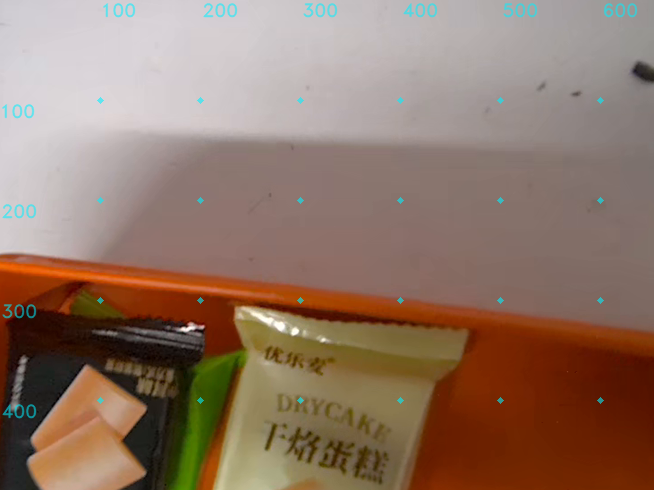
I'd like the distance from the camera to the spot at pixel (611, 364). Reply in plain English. The spot at pixel (611, 364) appears at a camera distance of 6.1 in.
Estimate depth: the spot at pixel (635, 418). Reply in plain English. The distance between the camera and the spot at pixel (635, 418) comes out to 6.0 in.
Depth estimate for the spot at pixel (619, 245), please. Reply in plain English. The z-distance from the camera to the spot at pixel (619, 245) is 6.3 in.
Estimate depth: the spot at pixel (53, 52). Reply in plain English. In camera coordinates, the spot at pixel (53, 52) has a depth of 7.1 in.
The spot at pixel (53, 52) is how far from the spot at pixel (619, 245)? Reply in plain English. A straight line from the spot at pixel (619, 245) to the spot at pixel (53, 52) would be 6.3 in long.
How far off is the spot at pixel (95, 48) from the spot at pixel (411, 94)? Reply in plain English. The vector from the spot at pixel (411, 94) to the spot at pixel (95, 48) has a length of 3.6 in.
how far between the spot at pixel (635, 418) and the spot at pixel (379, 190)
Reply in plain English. A string stretched from the spot at pixel (635, 418) to the spot at pixel (379, 190) would measure 3.0 in.
